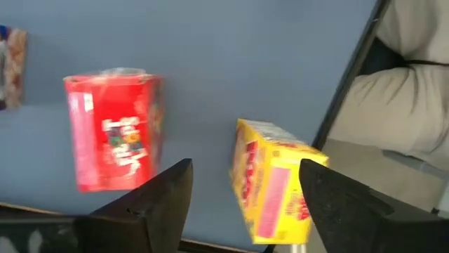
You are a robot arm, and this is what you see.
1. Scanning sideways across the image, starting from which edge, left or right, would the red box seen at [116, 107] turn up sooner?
left
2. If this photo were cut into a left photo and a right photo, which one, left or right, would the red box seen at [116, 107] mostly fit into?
left
